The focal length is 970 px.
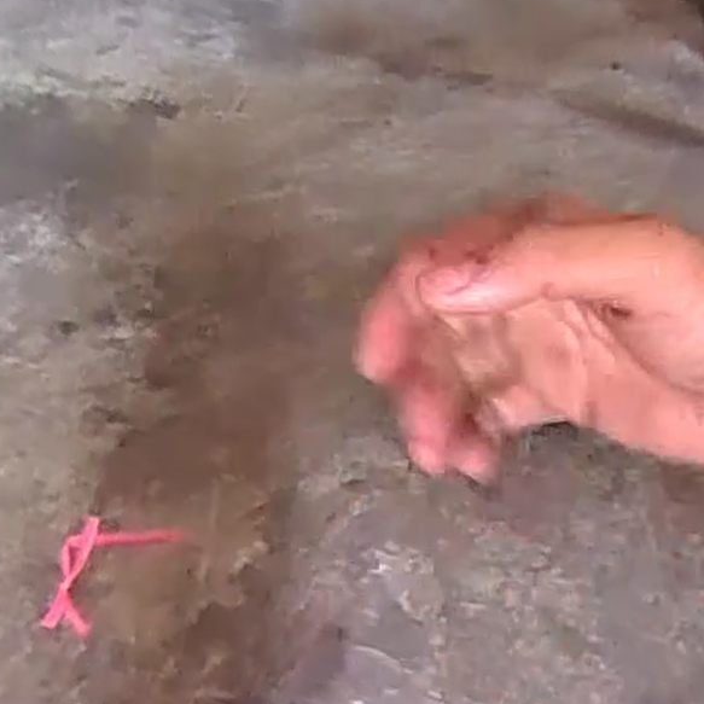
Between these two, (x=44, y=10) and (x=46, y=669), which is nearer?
(x=46, y=669)

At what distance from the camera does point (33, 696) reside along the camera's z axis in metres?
0.563

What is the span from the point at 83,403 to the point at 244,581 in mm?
184

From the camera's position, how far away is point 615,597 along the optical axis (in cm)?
60.6

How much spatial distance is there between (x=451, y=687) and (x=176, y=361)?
0.302 meters

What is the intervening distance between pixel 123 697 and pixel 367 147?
52.3 cm

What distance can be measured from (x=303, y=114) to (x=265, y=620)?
0.508 meters

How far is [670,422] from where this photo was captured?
31.2 cm

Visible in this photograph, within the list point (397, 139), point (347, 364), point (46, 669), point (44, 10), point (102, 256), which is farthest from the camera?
point (44, 10)

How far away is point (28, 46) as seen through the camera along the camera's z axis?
3.300ft

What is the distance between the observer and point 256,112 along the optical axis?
0.927 m

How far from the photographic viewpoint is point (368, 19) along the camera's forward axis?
107.4 cm

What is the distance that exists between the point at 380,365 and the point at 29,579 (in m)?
0.406

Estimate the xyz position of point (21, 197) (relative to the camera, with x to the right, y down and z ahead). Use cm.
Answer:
(-29.1, -13.6, 84.7)

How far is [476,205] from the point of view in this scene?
863 mm

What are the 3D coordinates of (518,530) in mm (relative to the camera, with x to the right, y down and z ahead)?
(108, 115, 632)

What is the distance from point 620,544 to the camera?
632 millimetres

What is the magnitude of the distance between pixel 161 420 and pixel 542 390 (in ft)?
1.328

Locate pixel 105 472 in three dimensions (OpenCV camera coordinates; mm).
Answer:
(-167, 82, 661)

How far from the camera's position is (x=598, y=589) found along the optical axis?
0.609 m

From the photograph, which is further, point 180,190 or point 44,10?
point 44,10

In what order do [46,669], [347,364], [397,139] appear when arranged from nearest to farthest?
[46,669] < [347,364] < [397,139]

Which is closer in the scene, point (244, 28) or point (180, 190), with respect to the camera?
point (180, 190)
